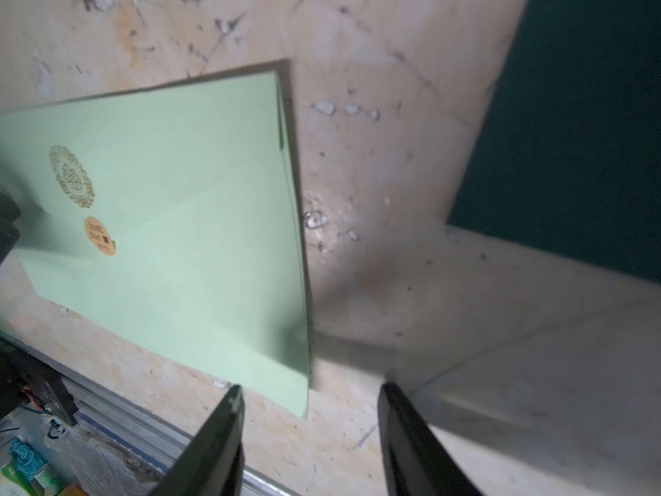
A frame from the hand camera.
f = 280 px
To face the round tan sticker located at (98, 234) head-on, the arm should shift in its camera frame up.
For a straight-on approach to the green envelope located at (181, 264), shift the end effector 2.0 inches to the left and 1.2 inches up.
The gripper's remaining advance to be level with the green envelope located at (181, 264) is 1.4 inches.
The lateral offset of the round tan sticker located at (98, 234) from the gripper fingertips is 3.9 inches to the left.
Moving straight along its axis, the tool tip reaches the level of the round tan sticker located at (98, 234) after 2.2 inches.
